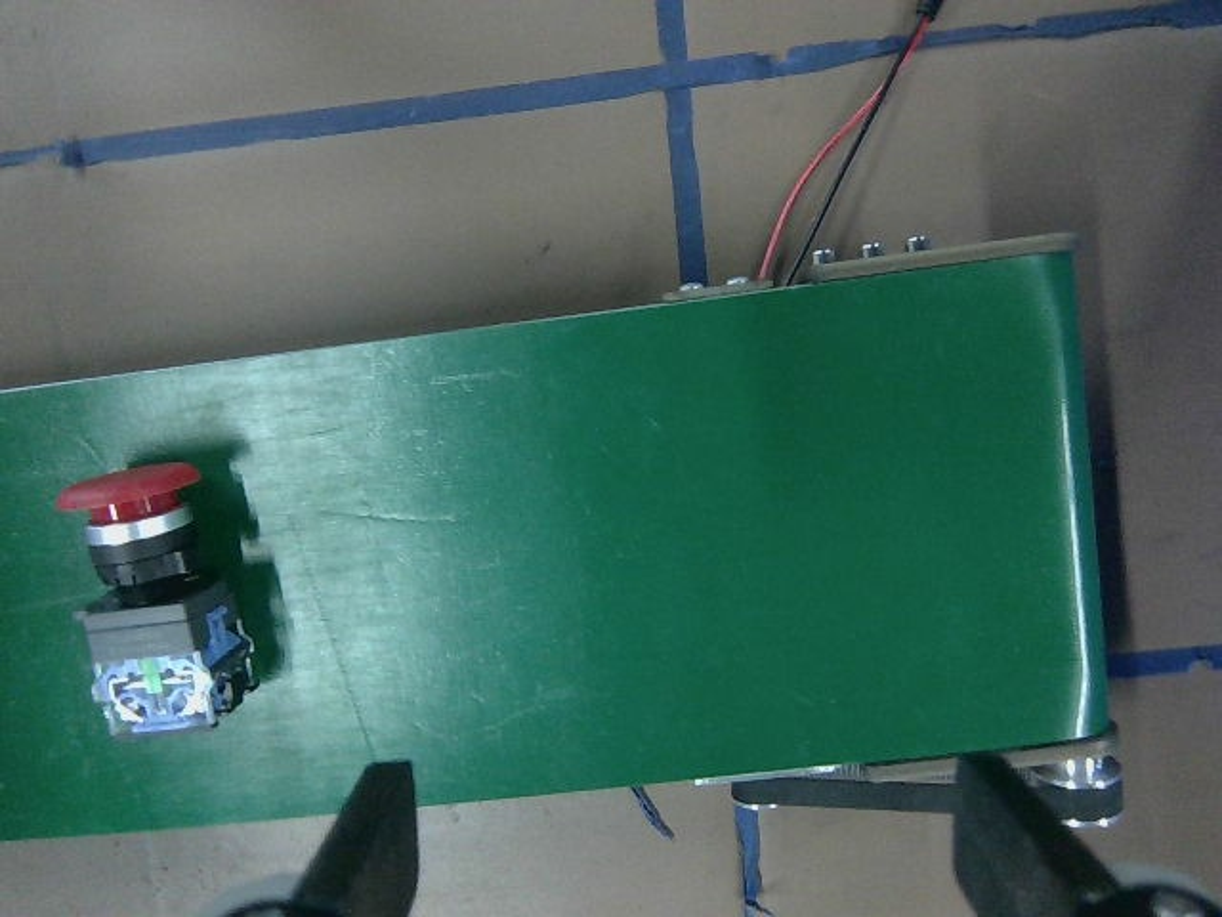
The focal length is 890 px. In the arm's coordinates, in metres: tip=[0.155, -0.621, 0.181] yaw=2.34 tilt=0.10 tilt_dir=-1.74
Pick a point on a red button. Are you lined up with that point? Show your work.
Red button: at (142, 491)
Where the gripper would land: (676, 627)
Error right in the image ≈ -0.160 m
Error up in the image ≈ 0.048 m
Image right, in the arm's axes = (cos(yaw), sin(yaw)) = (cos(2.34), sin(2.34)) = (-0.696, 0.718)
Image up, in the arm's axes = (-sin(yaw), cos(yaw)) = (-0.718, -0.696)
Move = error right × image right + error up × image up = -0.160 × (-0.696, 0.718) + 0.048 × (-0.718, -0.696) = (0.077, -0.148) m
Target = tip + move = (0.155, -0.621) + (0.077, -0.148) = (0.232, -0.769) m
Distance to move = √(0.077² + (-0.148)²) = 0.167 m
Lined up (within 0.02 m)? 0.167 ≥ 0.02, so no
